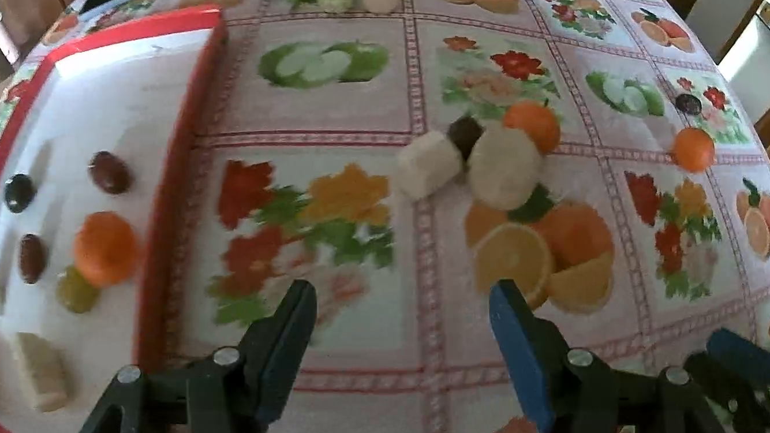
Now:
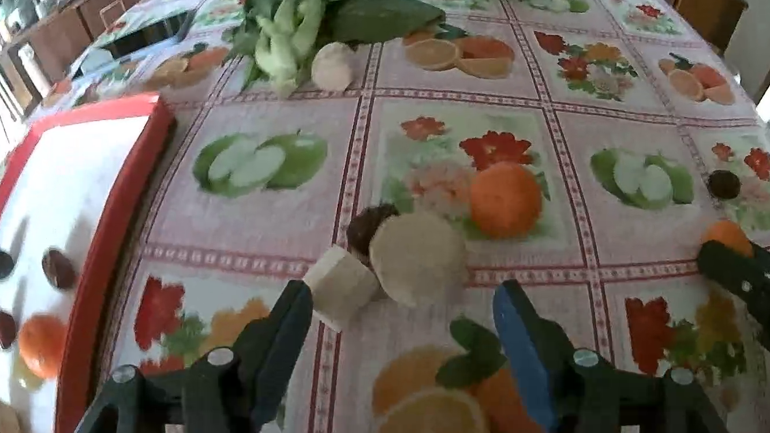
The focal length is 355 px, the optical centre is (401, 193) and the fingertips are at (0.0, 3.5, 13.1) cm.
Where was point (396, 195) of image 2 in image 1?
[452, 87]
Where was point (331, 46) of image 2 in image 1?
out of view
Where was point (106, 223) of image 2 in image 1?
[182, 114]
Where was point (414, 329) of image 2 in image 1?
[490, 187]
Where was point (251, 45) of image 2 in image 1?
out of view
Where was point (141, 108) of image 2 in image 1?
[196, 20]
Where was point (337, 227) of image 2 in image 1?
[412, 108]
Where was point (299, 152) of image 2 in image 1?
[363, 55]
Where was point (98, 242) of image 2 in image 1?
[176, 131]
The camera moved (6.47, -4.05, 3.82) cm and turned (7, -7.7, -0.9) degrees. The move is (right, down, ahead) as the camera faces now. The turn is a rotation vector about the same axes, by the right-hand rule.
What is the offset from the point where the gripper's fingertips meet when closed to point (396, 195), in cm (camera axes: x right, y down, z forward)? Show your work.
In image 1: (452, 87)
Lens distortion: small
Corrected for the turn = (452, 87) rotated by (-7, 7.7, 0.9) degrees = (501, 132)
Disparity in x = 501 - 396 = 105 px
Pixels from centre = 501 - 401 = 100 px
Depth = (focal length * move right - pixels from centre * move ahead) / disparity = (355 * 6.47 - 100 * 3.82) / 105 = (2296.85 - 382) / 105 = 1914.85 / 105 = 18.2 cm
Right of the camera = (x - centre x) * depth / focal length = (396 - 401) * 18.2 / 355 = -0.3 cm
Down from the camera = (y - centre y) * depth / focal length = (195 - 193) * 18.2 / 355 = 0.1 cm
From the fingertips = (right, down, depth) - fingertips = (-0.3, 0.1, 18.2) - (0.0, 3.5, 13.1) = (-0.3, -3.4, 5.1) cm
Between the fingers? no
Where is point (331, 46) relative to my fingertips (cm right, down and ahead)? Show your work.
In image 1: out of view, so can't triangulate
Depth by eye ≈ 21.4 cm
Right of the camera ≈ -4.6 cm
Down from the camera ≈ -9.6 cm
From the fingertips = (right, down, depth) - fingertips = (-4.6, -9.6, 21.4) - (0.0, 3.5, 13.1) = (-4.6, -13.1, 8.3) cm
Between the fingers? no
